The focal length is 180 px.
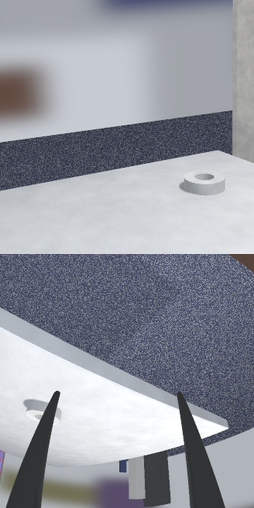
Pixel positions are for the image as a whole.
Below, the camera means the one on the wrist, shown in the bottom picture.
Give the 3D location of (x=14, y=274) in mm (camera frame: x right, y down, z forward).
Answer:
(-688, -618, 797)

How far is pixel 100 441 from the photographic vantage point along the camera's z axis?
480 millimetres

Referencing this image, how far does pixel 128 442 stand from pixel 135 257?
85.8 cm

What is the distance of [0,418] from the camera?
1.276 feet

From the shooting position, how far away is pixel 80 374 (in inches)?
8.64

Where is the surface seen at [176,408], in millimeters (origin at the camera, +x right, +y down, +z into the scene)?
(88, 50, 307)

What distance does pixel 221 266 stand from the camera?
770 millimetres

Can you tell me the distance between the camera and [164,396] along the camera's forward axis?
0.980ft

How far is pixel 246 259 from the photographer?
464 mm

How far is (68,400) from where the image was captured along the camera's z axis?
0.277 meters

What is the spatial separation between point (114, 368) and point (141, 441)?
0.300 meters

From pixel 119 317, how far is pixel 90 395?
94.6 centimetres

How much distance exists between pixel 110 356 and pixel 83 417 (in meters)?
1.117

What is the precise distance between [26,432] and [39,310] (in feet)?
2.916

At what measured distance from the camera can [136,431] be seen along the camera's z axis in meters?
0.401

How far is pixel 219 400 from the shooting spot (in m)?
2.110

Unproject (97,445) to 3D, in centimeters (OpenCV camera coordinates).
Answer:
(-9.1, 19.9, 52.1)

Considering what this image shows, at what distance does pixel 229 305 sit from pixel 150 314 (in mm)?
551
